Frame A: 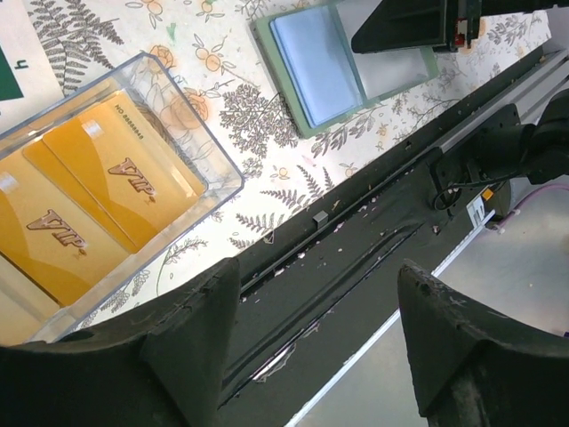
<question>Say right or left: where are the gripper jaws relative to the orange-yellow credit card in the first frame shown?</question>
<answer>right</answer>
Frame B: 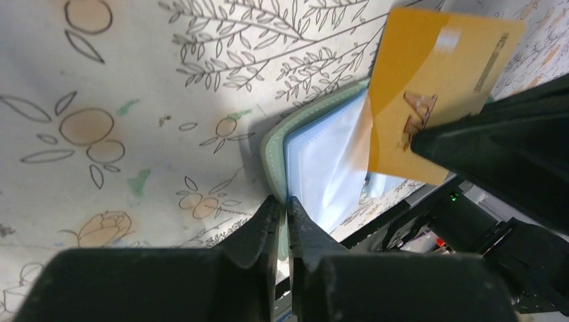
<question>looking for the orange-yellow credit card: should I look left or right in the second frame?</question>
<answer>right</answer>
